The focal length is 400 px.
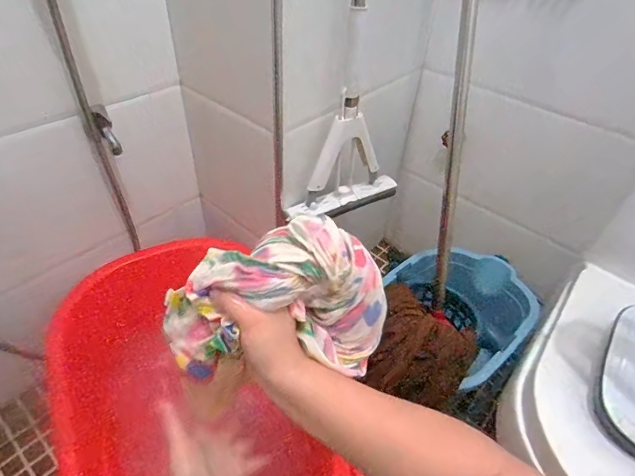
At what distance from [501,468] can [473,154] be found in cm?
89.7

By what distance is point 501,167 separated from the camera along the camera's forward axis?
1040 mm

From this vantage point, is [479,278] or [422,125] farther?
[422,125]

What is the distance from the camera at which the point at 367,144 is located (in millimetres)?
805

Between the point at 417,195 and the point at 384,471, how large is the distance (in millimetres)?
916

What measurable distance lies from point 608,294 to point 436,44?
0.643 meters

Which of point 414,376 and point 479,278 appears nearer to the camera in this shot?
point 414,376

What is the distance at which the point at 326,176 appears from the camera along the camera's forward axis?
806mm

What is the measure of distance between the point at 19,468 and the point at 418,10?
4.293 ft

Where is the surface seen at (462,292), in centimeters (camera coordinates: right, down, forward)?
(30.1, 11.4, 82.9)

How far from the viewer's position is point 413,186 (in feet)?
3.853

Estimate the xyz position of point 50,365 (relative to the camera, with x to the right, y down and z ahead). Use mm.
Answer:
(-494, 237, 739)

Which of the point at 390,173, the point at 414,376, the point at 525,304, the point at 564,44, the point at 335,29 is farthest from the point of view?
the point at 390,173

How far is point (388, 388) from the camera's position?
0.727 metres

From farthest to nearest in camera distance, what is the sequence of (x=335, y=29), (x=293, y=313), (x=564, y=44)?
1. (x=564, y=44)
2. (x=335, y=29)
3. (x=293, y=313)

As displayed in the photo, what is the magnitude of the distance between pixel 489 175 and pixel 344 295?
848 millimetres

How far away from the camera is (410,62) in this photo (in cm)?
98.6

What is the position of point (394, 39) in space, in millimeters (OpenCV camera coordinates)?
(186, -479, 961)

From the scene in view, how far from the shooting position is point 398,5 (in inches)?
35.43

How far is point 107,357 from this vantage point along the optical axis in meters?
0.803

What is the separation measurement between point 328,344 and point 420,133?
0.833 metres

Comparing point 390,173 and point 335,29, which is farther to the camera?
point 390,173

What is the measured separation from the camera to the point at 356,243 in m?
0.394
